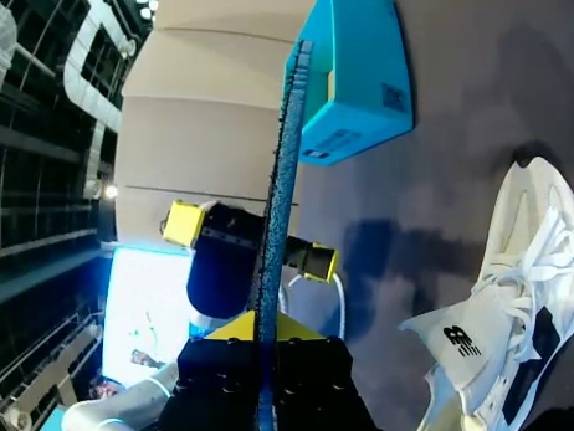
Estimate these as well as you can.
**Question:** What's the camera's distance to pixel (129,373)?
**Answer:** about 133.6cm

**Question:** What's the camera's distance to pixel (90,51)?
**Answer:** about 386.5cm

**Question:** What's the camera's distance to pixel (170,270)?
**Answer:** about 169.1cm

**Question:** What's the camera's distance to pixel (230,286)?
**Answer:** about 24.8cm

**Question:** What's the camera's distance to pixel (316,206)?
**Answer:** about 75.7cm

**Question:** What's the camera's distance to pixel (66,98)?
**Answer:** about 376.6cm

